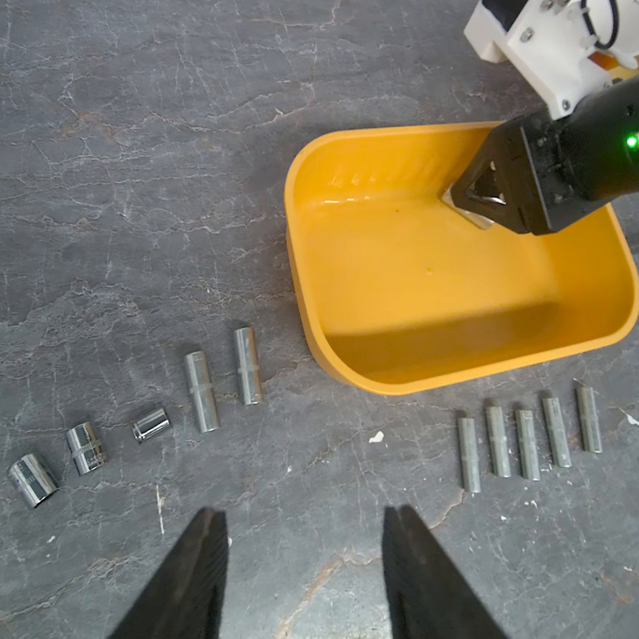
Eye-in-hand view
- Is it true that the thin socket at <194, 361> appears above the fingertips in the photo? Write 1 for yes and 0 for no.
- 1.
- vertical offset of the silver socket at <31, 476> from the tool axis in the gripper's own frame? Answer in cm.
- It's 10.4 centimeters down in the gripper's frame.
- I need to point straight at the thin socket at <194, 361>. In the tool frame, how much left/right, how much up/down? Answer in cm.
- Shift 7.0 centimeters to the left and 7.2 centimeters down.
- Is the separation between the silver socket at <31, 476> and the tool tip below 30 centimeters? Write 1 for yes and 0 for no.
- 1
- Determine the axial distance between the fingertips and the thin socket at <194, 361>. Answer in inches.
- The thin socket at <194, 361> is 6.2 inches ahead.
